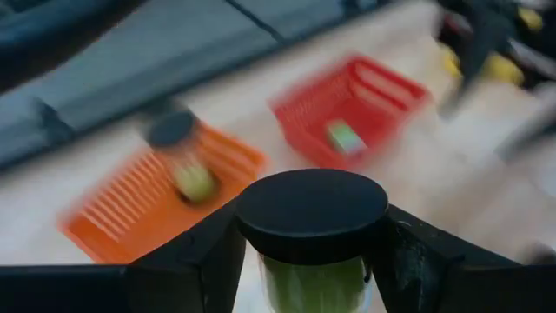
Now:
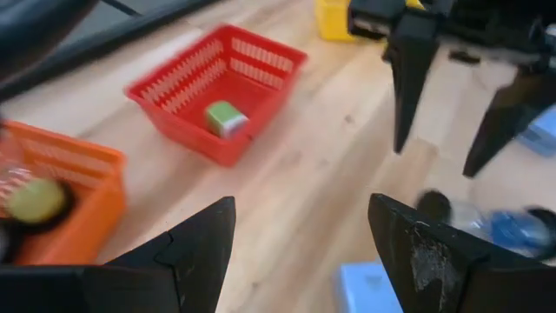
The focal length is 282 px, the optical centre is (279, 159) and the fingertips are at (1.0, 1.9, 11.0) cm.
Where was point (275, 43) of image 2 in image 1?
[402, 78]
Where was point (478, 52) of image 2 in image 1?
out of view
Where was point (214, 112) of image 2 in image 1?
[334, 131]
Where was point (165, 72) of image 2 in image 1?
[303, 94]
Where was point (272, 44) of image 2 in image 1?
[398, 79]
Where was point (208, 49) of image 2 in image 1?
[339, 76]
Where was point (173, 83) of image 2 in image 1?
[306, 103]
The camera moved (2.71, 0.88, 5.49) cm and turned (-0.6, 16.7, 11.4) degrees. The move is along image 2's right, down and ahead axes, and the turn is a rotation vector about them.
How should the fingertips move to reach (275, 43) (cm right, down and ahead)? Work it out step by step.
In image 1: (402, 78)
Lens distortion: small
Corrected for the turn = (402, 78) rotated by (0.6, -16.7, -11.4) degrees = (297, 67)
Shift in y = 67 - 43 = 24 px
Pixels from centre = 67 - 159 = -92 px
Depth = (focal length * move down - pixels from centre * move ahead) / shift = (282 * 0.88 - (-92) * 5.49) / 24 = (248.16 - (-505.08)) / 24 = 753.24 / 24 = 31.4 cm
Right of the camera = (x - centre x) * depth / focal length = (275 - 279) * 31.4 / 282 = -0.4 cm
Down from the camera = (y - centre y) * depth / focal length = (43 - 159) * 31.4 / 282 = -12.9 cm
From the fingertips = (right, down, depth) - fingertips = (-0.4, -12.9, 31.4) - (1.0, 1.9, 11.0) = (-1.4, -14.8, 20.4) cm
Would the fingertips close on that exact spot? no
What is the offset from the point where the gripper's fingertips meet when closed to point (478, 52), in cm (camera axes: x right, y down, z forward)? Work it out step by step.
In image 1: out of view, so can't triangulate
Depth: about 17.9 cm
Right of the camera: about 12.8 cm
Down from the camera: about -6.9 cm
From the fingertips = (right, down, depth) - fingertips = (12.8, -6.9, 17.9) - (1.0, 1.9, 11.0) = (11.8, -8.8, 6.9) cm
Would the fingertips close on that exact spot? no
